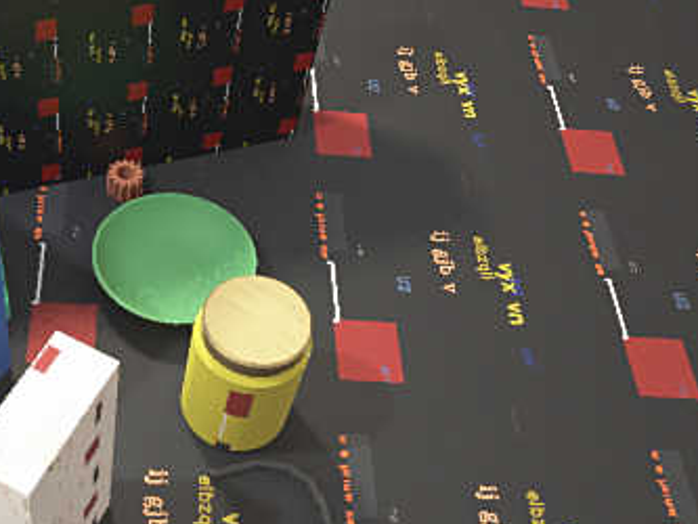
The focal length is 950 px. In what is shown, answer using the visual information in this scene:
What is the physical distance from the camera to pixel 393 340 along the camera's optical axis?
2.442 ft

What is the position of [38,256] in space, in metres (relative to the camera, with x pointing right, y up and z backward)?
(-0.240, 0.005, -0.715)

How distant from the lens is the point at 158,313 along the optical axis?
0.699m

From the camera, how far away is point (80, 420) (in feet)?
1.464

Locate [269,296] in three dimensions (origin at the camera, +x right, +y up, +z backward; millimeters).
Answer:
(-51, -22, -603)

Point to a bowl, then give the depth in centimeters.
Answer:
[170, 254], 74.1 centimeters

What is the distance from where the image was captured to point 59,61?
26.34 inches

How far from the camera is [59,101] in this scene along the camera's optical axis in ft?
2.287

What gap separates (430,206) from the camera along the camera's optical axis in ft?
2.762

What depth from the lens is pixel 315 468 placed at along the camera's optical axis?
660 mm

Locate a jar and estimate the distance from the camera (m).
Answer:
(246,361), 0.569 m

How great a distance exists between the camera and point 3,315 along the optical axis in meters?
0.597

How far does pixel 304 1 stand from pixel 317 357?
0.876ft
